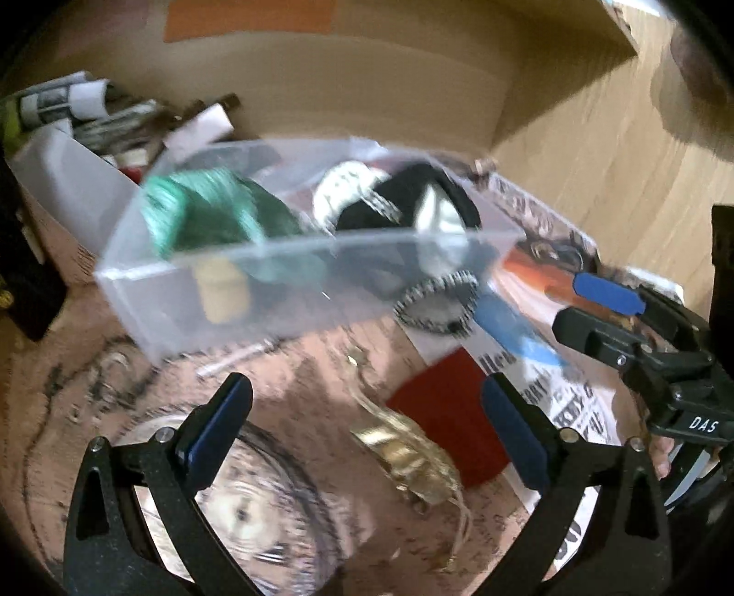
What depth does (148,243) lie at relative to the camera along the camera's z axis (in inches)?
4.98

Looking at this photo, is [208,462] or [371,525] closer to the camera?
[208,462]

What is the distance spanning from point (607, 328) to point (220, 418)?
0.157 meters

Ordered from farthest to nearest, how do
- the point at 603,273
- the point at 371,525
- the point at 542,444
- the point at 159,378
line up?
the point at 603,273 > the point at 159,378 > the point at 371,525 > the point at 542,444

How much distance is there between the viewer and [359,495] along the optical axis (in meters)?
0.112

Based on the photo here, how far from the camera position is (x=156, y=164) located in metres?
0.149

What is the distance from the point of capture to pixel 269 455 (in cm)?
11.9

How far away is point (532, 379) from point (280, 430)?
17.2cm

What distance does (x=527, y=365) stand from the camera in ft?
0.604

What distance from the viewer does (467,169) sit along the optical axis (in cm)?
45.0

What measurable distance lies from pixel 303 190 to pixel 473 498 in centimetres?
31.8

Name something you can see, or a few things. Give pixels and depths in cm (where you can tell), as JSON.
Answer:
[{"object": "gold trinket", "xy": [404, 454], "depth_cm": 11.6}, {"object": "clear plastic bin", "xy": [220, 294]}, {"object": "white soft ball", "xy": [344, 188], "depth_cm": 21.5}]

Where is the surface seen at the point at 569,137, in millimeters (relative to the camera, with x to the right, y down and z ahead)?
(297, -234, 286)

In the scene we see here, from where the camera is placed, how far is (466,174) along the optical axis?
0.457 meters

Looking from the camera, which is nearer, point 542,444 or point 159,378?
point 542,444

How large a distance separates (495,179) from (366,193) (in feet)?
1.387

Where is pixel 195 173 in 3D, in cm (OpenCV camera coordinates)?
(-8.1, -5.8, 10.6)

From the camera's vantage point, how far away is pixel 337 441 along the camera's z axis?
132mm
